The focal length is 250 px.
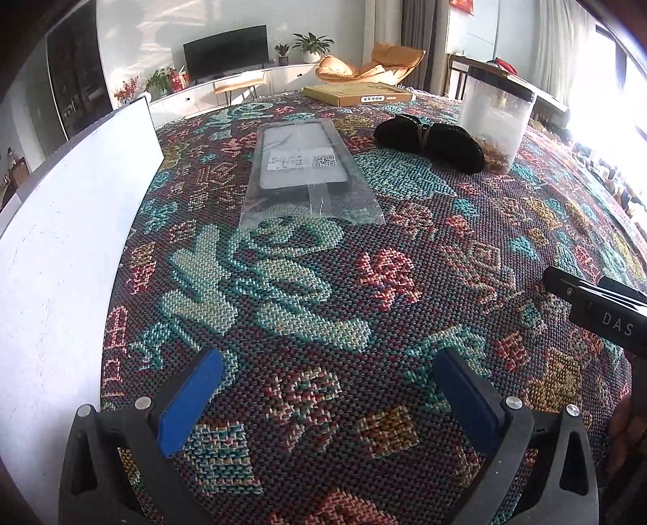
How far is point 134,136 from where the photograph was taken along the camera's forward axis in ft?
0.565

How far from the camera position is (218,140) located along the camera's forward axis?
273 millimetres

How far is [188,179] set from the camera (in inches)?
8.37

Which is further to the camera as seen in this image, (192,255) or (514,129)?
(514,129)

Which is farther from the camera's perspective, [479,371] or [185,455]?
[479,371]

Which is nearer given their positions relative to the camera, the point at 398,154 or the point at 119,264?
the point at 119,264

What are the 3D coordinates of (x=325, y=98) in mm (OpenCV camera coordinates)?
(-3, -314, 353)

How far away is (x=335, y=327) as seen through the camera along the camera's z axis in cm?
12.2

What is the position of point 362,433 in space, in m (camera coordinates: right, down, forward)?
(0.015, 0.066, 0.090)

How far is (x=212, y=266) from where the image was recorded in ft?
0.473

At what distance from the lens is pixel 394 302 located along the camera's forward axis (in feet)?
0.427

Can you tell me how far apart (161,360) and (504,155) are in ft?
1.199

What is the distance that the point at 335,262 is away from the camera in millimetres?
146

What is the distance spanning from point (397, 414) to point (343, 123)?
32.8 centimetres

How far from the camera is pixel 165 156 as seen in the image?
0.263 meters

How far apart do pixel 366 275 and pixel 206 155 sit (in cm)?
24.5

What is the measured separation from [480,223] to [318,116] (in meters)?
0.274

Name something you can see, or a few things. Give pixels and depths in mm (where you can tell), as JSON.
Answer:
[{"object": "white board", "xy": [69, 226]}, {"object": "black lid", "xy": [501, 80]}, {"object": "label", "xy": [299, 159], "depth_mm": 200}, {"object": "flat yellow box", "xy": [356, 94], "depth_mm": 342}, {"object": "patterned tablecloth", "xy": [324, 291], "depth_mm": 135}]
